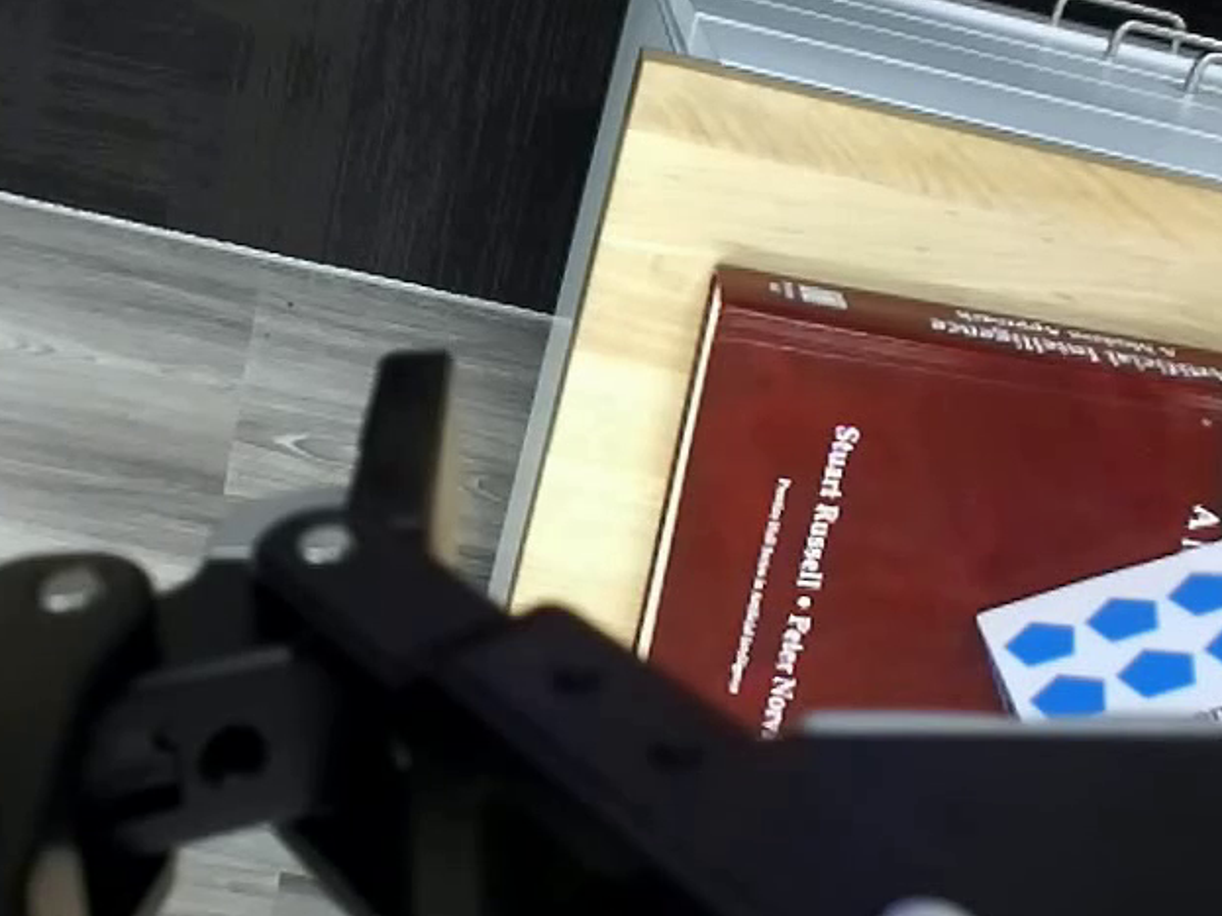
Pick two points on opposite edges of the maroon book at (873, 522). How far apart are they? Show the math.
True size ≈ 16.1 cm
Endpoints: (673, 487), (1125, 566)
Size in the image = sqrt((1125 - 673)^2 + (566 - 487)^2) = 459 px
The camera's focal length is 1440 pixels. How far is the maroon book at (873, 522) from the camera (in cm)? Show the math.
Depth = focal length * true size / size in the image = 1440 * 16.1 / 459 = 50.5 cm
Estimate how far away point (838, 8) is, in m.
0.897
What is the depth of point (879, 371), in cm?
48.5
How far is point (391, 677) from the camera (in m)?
0.096
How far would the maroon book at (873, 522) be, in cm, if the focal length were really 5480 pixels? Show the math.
Depth = focal length * true size / size in the image = 5480 * 16.1 / 459 = 192.2 cm
